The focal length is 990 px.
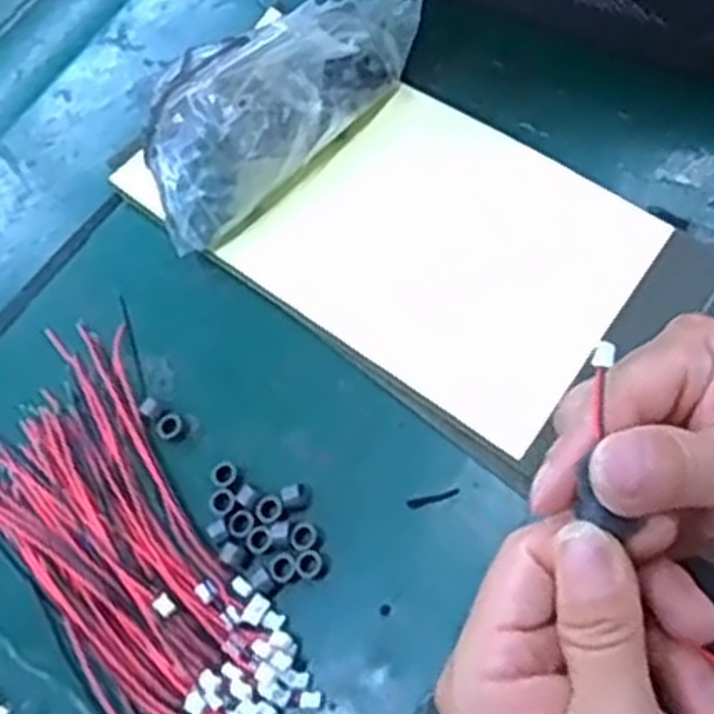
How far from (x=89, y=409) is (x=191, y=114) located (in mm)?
132

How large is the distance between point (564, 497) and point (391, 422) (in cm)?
15.2

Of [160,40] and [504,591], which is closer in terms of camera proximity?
[504,591]

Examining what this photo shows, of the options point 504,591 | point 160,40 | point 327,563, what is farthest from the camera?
point 160,40

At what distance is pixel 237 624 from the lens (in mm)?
399

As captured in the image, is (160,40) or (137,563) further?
(160,40)

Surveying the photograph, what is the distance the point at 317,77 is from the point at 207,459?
170 millimetres

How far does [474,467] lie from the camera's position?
15.72 inches

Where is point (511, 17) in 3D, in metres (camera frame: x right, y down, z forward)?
(0.073, -0.163, 0.454)

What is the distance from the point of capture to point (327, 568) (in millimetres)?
403

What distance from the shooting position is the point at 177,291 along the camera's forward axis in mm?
467

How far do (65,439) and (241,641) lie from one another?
11.7 centimetres

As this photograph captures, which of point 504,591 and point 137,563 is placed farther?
point 137,563

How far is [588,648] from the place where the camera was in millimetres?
266

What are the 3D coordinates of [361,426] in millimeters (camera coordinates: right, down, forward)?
(3, 27, 420)

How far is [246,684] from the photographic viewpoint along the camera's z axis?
388 mm

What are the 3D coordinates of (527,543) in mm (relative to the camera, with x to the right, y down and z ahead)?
(48, 50, 280)

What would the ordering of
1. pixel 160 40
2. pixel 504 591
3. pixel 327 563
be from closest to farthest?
pixel 504 591, pixel 327 563, pixel 160 40

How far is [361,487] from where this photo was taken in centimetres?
41.1

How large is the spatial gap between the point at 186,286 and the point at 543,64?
0.640 feet

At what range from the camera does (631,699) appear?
0.259 m

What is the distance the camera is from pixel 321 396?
43.0 centimetres

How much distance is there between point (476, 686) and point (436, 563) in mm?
124
